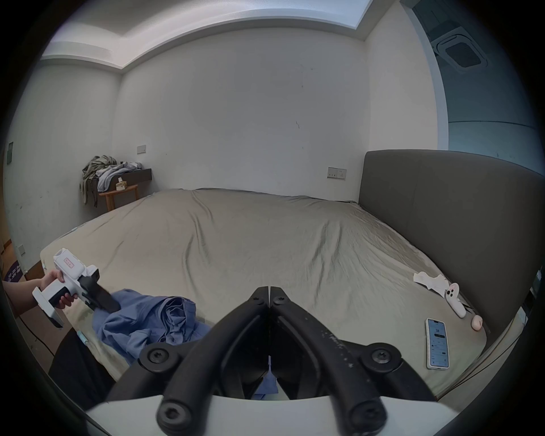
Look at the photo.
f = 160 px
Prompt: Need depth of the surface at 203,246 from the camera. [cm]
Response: 56

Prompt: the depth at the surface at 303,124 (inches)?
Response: 49

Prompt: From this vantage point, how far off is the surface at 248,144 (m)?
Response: 1.35

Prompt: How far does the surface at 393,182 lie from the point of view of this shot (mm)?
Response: 823

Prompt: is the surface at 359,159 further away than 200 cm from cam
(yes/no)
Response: no

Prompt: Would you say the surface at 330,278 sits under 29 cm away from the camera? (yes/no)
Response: no

